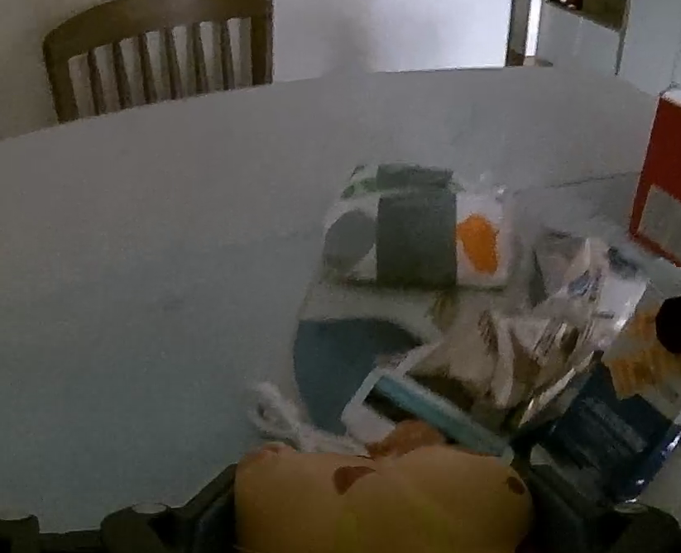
The spot at x=21, y=165 has a depth from the camera of 0.478 m.
In this photo, of the pale round counter near x=24, y=290 and the yellow-orange plush toy near x=380, y=551, the more distant one is the pale round counter.
The estimated depth of the spot at x=575, y=537 from the camera is 0.096 m.
Of the spot at x=503, y=11 and the spot at x=59, y=469, the lower depth value goes to the spot at x=59, y=469.
Measured from the camera, the farther of the spot at x=375, y=529 and the spot at x=138, y=491 is the spot at x=138, y=491.
The distance from the camera to the spot at x=346, y=494 comes out to 0.108 m.
A string stretched from the yellow-orange plush toy near x=380, y=551 to the spot at x=346, y=494 would measure 0.013 m.
Between the spot at x=21, y=165 and the pale round counter near x=24, y=290, the distance is 0.200 m.
